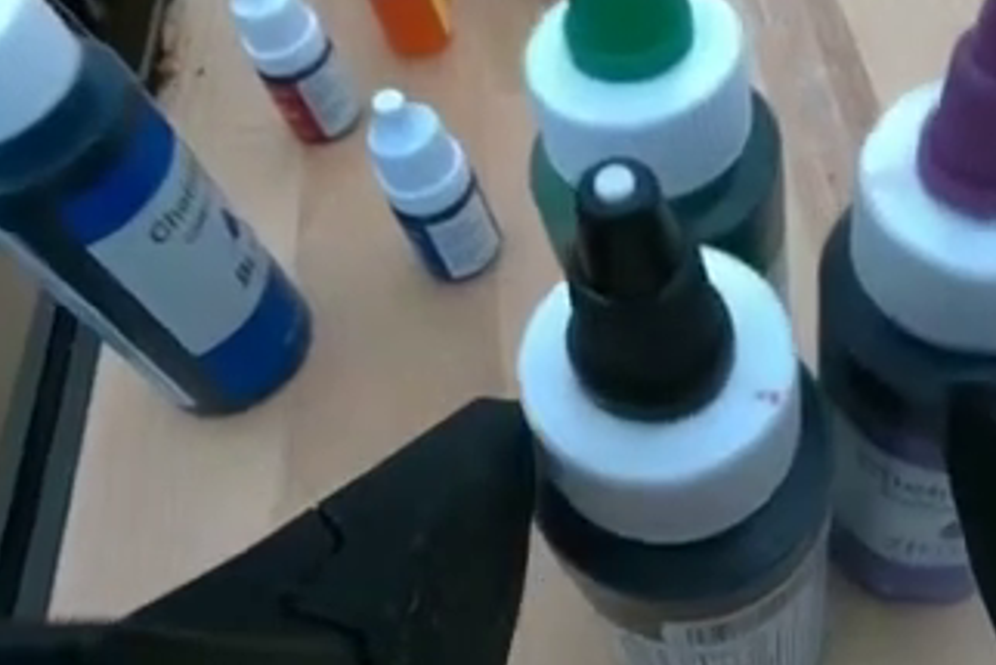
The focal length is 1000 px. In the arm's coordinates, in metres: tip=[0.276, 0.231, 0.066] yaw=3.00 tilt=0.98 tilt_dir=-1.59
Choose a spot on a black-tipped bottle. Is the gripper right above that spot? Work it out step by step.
Black-tipped bottle: pixel (663, 446)
Where the gripper would land: (745, 422)
Offset right in the image ~ -0.007 m
Offset up in the image ~ -0.009 m
Image right, in the arm's axes = (cos(yaw), sin(yaw)) = (cos(3.00), sin(3.00)) = (-0.990, 0.141)
Image up, in the arm's axes = (-sin(yaw), cos(yaw)) = (-0.141, -0.990)
Move = offset right * image right + offset up * image up = -0.007 * (-0.990, 0.141) + (-0.009) * (-0.141, -0.990) = (0.008, 0.008) m
New position = tip + move = (0.276, 0.231) + (0.008, 0.008) = (0.284, 0.239) m
Length of the move = sqrt(0.008**2 + 0.008**2) = 0.011 m
Lined up (within 0.02 m)? 0.011 < 0.02, so yes
